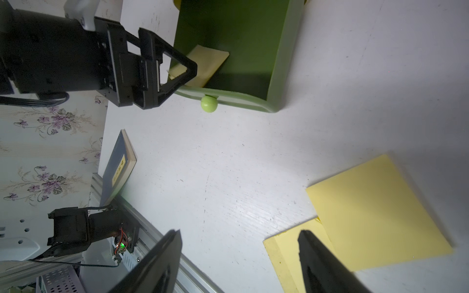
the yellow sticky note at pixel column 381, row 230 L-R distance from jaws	12.7 cm right.
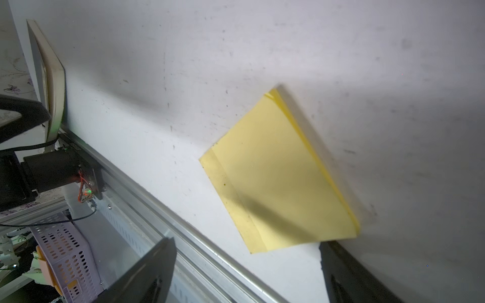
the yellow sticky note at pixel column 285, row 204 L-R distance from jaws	2.4 cm right.
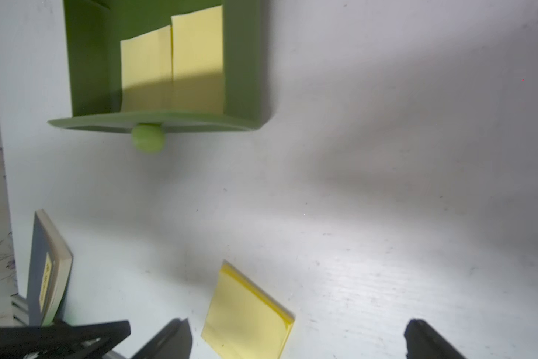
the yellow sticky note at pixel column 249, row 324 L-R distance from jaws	3.7 cm left.
